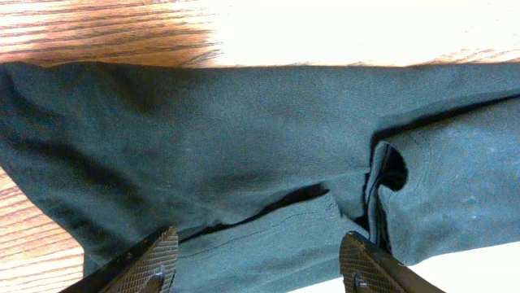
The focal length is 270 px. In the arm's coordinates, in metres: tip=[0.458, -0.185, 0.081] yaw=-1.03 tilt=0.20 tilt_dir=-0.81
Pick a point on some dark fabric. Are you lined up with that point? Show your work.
Dark fabric: pixel (223, 153)
Where the gripper would land: (234, 145)
Gap right in the image: about -0.008 m
Gap up in the image: about -0.005 m
Image right, in the arm's axes = (cos(yaw), sin(yaw)) = (cos(-1.03), sin(-1.03)) = (0.515, -0.857)
Image up, in the arm's axes = (-sin(yaw), cos(yaw)) = (0.857, 0.515)
Move = gap right * image right + gap up * image up = -0.008 * (0.515, -0.857) + (-0.005) * (0.857, 0.515) = (-0.008, 0.004) m
New position = tip + move = (0.458, -0.185) + (-0.008, 0.004) = (0.450, -0.181) m
Distance to move = sqrt((-0.008)^2 + 0.004^2) = 0.009 m
Lined up (within 0.02 m)? 0.009 < 0.02, so yes
